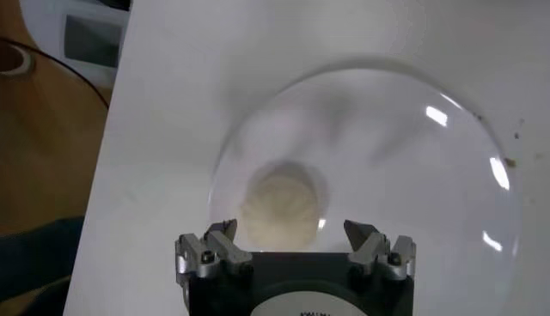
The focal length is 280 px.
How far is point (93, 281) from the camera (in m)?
0.32
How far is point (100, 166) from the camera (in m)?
0.32
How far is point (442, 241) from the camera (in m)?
0.31
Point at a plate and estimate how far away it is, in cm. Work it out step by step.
Pixel: (396, 153)
Endpoints: (247, 118), (517, 243)
Apparent span = √((517 - 247)² + (243 - 118)²) = 298 px
Real span ≈ 31.7 cm
Depth = focal length × real span / apparent span = 280 × 31.7 / 298 = 29.8 cm
